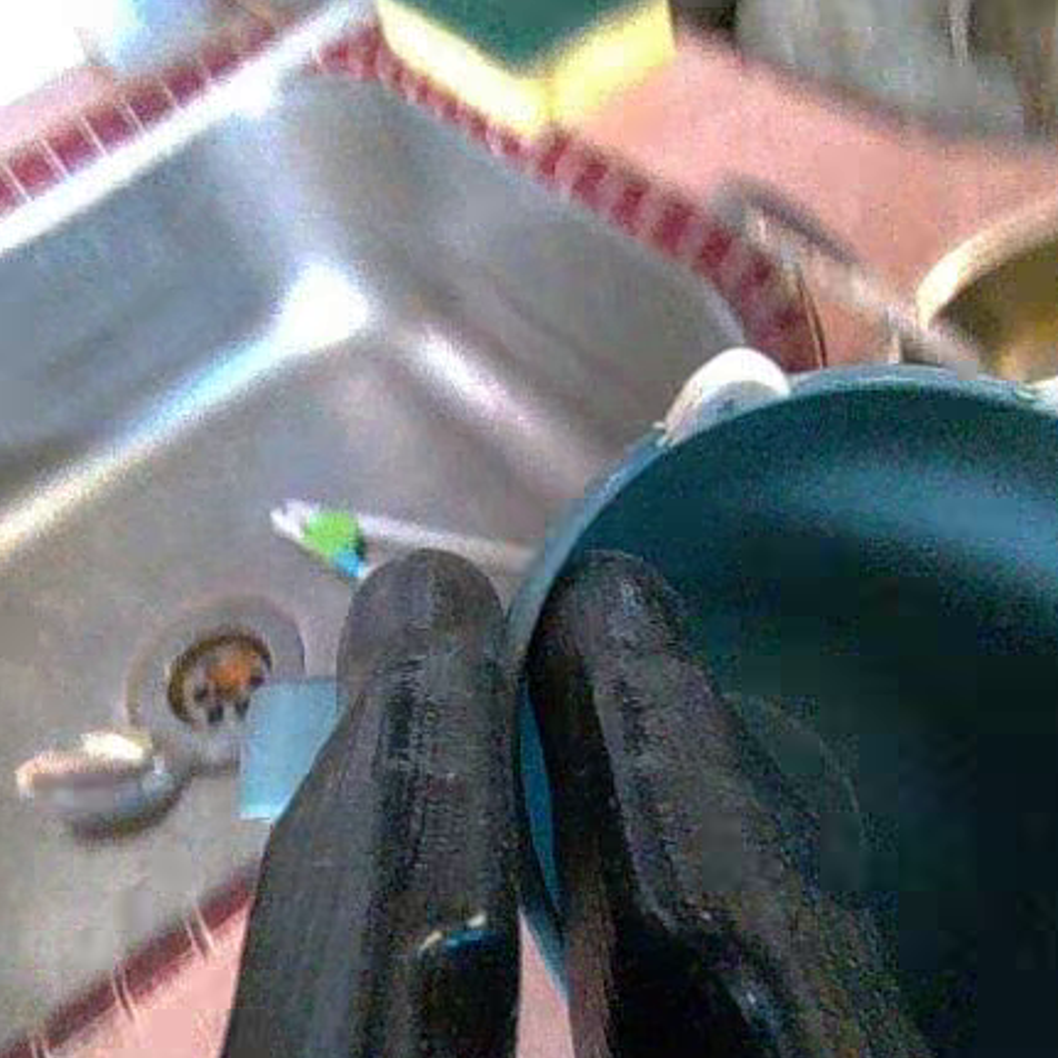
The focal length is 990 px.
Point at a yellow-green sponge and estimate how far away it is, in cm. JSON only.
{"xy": [533, 35], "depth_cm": 34.4}
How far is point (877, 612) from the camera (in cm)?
11.2
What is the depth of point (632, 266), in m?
0.332
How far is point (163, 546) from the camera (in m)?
0.495
